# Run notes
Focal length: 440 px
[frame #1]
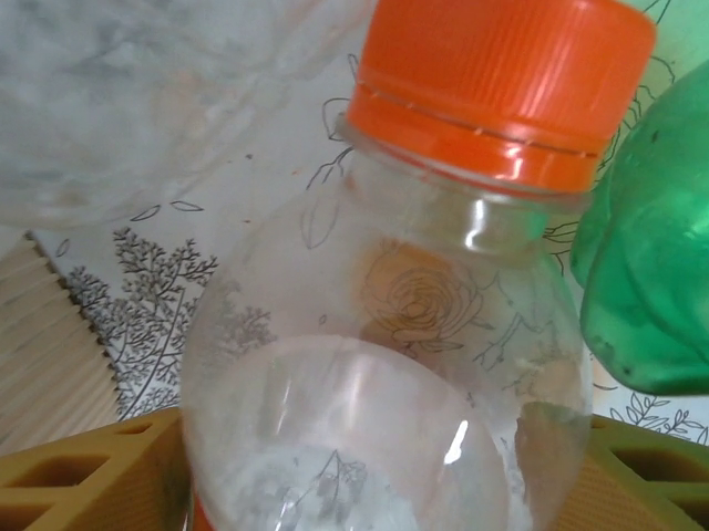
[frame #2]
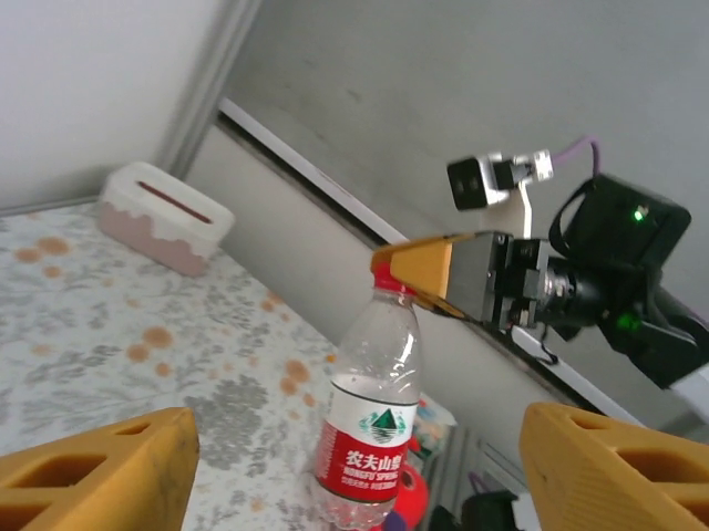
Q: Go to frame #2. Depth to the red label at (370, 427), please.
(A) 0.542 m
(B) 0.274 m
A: (B) 0.274 m
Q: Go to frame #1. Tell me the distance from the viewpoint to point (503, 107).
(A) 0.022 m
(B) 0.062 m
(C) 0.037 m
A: (B) 0.062 m
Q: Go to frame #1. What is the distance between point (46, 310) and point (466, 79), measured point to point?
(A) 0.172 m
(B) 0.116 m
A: (B) 0.116 m
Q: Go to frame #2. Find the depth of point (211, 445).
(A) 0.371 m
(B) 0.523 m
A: (B) 0.523 m
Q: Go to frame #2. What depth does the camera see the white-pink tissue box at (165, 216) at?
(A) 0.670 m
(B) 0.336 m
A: (A) 0.670 m
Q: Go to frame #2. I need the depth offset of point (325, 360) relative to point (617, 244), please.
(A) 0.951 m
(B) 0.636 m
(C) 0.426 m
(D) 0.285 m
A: (C) 0.426 m
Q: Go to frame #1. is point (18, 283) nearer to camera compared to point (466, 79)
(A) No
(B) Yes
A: (A) No
